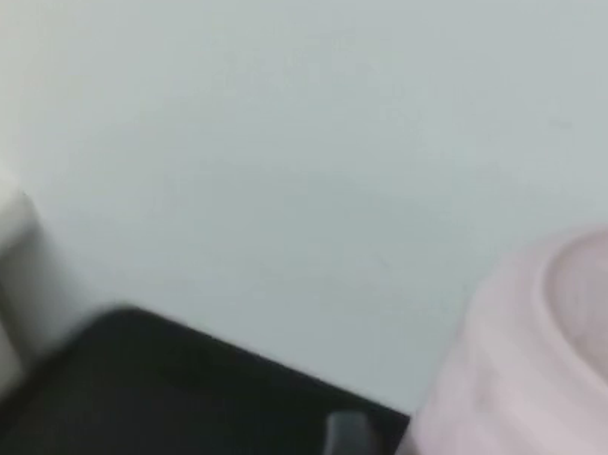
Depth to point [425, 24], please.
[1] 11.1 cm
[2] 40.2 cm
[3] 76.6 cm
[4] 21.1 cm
[2] 40.2 cm
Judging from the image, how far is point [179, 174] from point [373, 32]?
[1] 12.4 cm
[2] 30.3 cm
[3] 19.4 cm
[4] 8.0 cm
[3] 19.4 cm
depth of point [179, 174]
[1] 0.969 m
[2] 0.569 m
[2] 0.569 m
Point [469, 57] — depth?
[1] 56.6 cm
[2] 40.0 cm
[2] 40.0 cm
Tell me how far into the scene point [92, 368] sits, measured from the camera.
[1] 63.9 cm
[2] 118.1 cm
[1] 63.9 cm
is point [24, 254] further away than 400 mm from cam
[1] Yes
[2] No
[1] Yes
